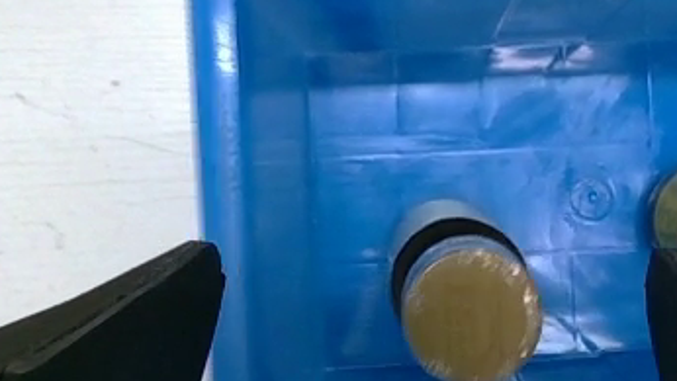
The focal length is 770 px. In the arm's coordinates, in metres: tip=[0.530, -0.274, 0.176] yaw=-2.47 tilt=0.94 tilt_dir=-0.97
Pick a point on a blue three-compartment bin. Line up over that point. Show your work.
Blue three-compartment bin: pixel (521, 73)
Going straight down, the gripper lands at: (427, 261)
Offset right in the picture: about 0.044 m
Offset up in the picture: about 0.066 m
Picture right, in the arm's axes = (cos(yaw), sin(yaw)) = (cos(-2.47), sin(-2.47)) = (-0.783, -0.622)
Picture up, in the arm's axes = (-sin(yaw), cos(yaw)) = (0.622, -0.783)
Move = offset right * picture right + offset up * picture up = 0.044 * (-0.783, -0.622) + 0.066 * (0.622, -0.783) = (0.007, -0.079) m
New position = tip + move = (0.530, -0.274) + (0.007, -0.079) = (0.537, -0.353) m
Length of the move = sqrt(0.007^2 + (-0.079)^2) = 0.079 m
Lined up before moving (within 0.02 m)? 0.079 >= 0.02, so no
